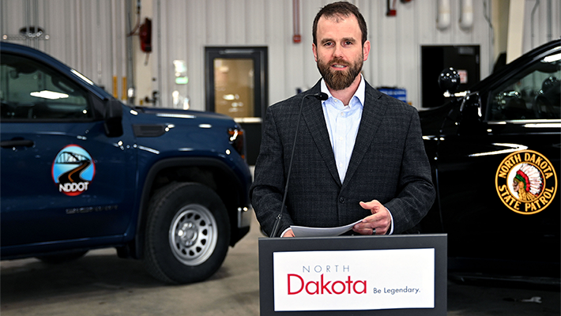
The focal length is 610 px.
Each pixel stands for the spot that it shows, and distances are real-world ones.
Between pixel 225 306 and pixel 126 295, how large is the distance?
83 cm

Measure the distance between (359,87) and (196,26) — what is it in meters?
10.9

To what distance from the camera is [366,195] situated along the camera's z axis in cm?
183

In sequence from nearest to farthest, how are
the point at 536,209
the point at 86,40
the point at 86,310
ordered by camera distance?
the point at 536,209 → the point at 86,310 → the point at 86,40

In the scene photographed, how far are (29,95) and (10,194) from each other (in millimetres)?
684

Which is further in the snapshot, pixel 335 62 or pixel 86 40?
pixel 86 40

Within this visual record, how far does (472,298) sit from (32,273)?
3581mm

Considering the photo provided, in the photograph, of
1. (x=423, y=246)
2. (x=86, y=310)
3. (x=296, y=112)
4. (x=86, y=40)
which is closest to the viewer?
(x=423, y=246)

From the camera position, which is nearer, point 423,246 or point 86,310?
point 423,246

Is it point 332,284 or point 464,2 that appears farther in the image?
point 464,2

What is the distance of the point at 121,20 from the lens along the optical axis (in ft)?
40.3

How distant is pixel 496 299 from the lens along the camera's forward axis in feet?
14.0

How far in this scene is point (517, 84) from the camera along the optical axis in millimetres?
3750

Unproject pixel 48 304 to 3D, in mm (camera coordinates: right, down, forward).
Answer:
(-1604, 1014, 4215)

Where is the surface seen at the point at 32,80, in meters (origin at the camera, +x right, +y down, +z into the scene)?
(-1.63, -0.51, 4.00)

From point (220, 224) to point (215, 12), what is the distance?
325 inches

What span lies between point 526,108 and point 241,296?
2.30 meters

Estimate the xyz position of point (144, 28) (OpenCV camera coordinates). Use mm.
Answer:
(-2604, -2483, 11711)

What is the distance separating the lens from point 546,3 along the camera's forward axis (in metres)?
13.1

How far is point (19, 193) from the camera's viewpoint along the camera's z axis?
3781mm

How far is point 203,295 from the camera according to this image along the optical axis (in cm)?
439

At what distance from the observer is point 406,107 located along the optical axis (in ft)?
6.35

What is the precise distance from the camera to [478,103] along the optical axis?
12.4 ft
